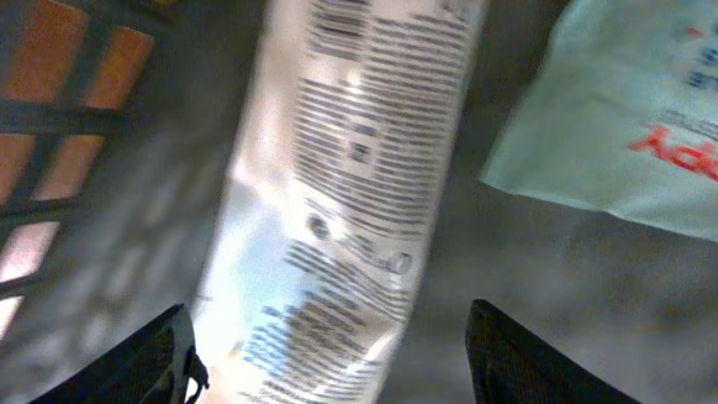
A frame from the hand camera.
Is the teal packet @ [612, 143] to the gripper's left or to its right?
right

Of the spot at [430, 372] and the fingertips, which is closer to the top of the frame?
the fingertips

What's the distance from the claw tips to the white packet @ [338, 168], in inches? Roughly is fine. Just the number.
2

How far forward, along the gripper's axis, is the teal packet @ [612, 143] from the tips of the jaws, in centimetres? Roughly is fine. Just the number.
3

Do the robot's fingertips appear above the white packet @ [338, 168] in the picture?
no

